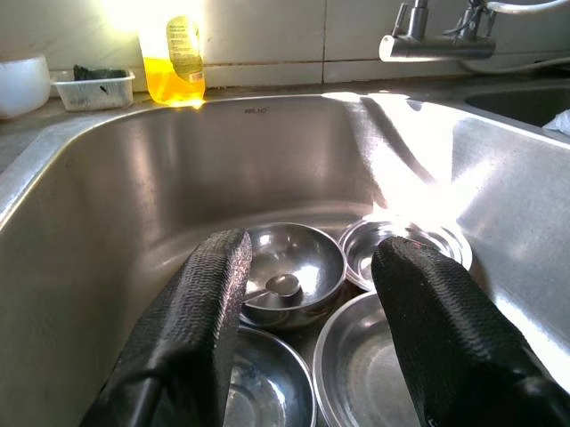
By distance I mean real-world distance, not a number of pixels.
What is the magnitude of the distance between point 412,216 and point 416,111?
14.3 cm

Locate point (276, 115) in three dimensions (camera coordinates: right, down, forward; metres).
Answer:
(-0.015, -0.136, 0.501)

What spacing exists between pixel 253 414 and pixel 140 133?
1.052ft

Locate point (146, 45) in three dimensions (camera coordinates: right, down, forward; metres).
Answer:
(-0.166, -0.197, 0.423)

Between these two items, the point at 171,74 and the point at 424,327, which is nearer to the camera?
the point at 424,327

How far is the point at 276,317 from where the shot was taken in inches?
13.98

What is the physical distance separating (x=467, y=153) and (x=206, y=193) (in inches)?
13.27

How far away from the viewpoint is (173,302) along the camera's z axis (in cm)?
6.3

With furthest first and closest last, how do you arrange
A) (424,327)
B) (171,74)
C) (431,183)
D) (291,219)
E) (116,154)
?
(291,219) → (431,183) → (171,74) → (116,154) → (424,327)

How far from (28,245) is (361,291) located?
1.019ft

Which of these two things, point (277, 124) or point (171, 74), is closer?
point (171, 74)

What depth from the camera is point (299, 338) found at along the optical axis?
0.36m

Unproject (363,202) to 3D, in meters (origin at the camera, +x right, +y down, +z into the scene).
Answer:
(0.119, -0.016, 0.561)

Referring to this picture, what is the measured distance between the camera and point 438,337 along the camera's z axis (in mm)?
66

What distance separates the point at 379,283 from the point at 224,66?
481mm

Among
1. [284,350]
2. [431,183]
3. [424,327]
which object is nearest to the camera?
[424,327]

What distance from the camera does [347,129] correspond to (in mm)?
520

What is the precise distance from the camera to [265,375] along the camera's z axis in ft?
1.06

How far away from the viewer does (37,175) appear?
0.846ft

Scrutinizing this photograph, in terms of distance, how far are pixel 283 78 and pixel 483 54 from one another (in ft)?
0.91

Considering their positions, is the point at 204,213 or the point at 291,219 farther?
the point at 291,219

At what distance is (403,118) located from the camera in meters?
0.49

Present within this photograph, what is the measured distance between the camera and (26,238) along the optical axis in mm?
216
